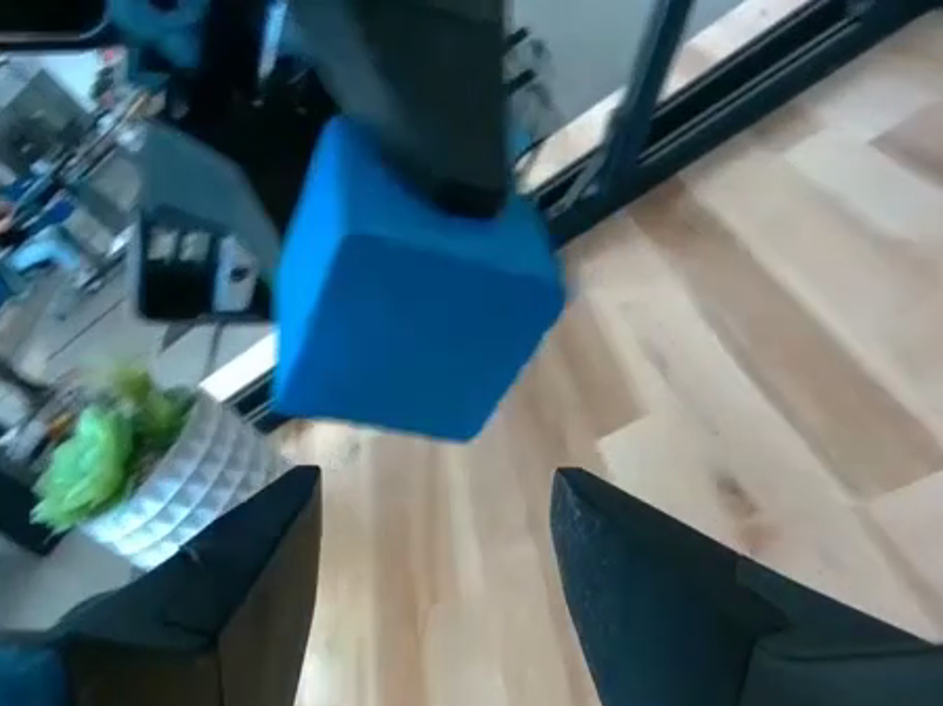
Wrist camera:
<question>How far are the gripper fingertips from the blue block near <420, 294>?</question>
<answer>44 mm</answer>
